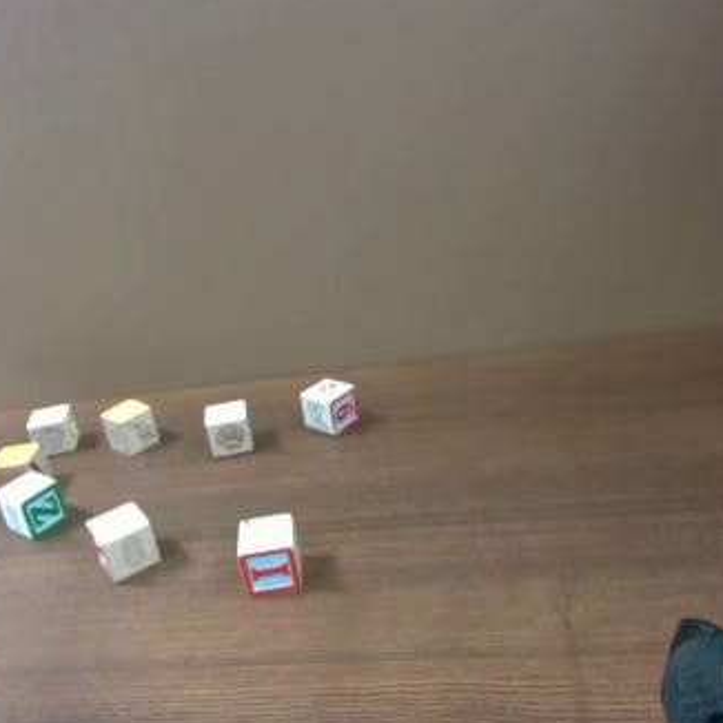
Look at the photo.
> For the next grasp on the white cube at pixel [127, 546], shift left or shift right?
left
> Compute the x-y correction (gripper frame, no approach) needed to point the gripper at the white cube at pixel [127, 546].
4 inches to the left, 7 inches down
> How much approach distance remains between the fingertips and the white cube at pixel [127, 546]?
10 inches
